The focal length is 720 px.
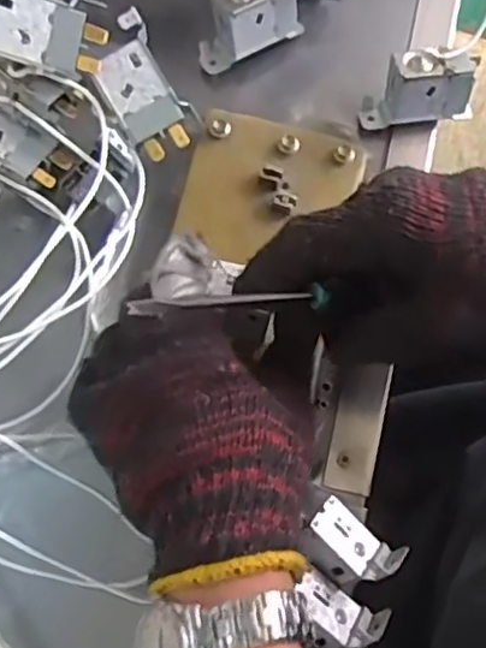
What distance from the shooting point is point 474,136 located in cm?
127.7

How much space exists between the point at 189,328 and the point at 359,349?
0.267ft

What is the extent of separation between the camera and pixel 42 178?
382 millimetres

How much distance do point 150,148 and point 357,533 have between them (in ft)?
0.698

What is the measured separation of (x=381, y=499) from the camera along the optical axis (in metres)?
0.518

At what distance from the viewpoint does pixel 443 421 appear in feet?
1.722

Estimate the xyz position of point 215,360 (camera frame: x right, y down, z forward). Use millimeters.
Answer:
(-11, 15, 304)

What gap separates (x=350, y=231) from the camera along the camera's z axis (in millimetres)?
292

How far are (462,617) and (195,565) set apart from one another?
158mm

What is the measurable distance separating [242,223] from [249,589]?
0.219 metres

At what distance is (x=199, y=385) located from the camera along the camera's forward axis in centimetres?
29.7

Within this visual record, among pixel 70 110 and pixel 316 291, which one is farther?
pixel 70 110

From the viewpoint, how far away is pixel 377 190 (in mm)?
293

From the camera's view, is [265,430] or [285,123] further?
[285,123]

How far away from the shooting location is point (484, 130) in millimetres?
1277

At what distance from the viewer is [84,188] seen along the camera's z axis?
0.392m

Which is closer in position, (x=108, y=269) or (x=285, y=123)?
(x=108, y=269)

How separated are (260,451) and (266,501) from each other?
0.068 feet

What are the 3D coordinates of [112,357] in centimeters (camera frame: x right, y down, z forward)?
(-5.9, 1.5, 33.1)

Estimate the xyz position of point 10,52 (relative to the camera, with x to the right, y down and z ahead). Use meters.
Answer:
(-0.106, -0.124, 0.347)

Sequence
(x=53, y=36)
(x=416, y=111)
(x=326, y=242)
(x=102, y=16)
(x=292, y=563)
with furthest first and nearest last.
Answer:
1. (x=102, y=16)
2. (x=416, y=111)
3. (x=53, y=36)
4. (x=326, y=242)
5. (x=292, y=563)

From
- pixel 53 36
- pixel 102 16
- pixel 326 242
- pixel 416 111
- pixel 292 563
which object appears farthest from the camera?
pixel 102 16

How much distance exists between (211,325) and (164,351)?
0.076 ft
